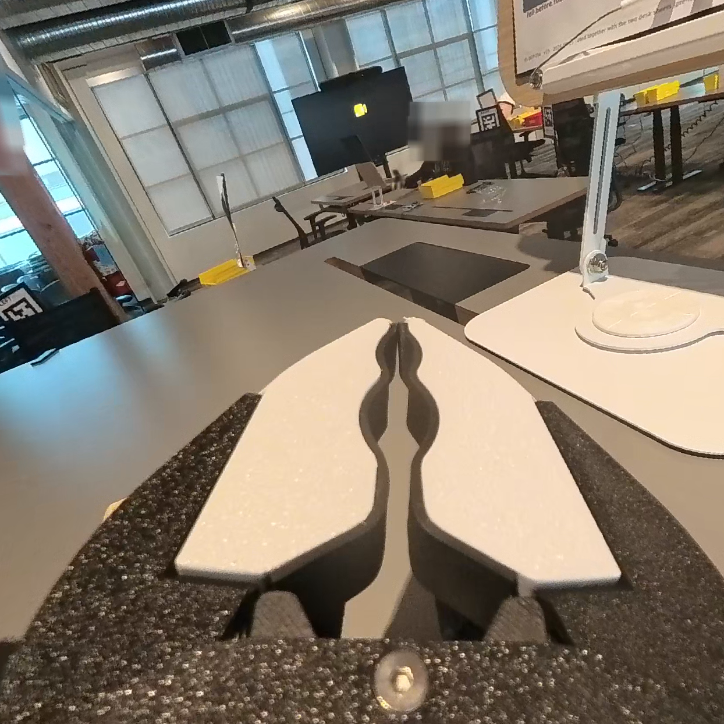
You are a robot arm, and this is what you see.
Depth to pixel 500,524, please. 68 mm.
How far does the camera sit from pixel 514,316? 362 mm.
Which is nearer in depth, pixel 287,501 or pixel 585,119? Pixel 287,501.
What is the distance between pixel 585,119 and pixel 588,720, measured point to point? 4243 mm.
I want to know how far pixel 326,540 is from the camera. 67 mm.
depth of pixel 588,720 45 mm.
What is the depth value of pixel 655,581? 59 mm.
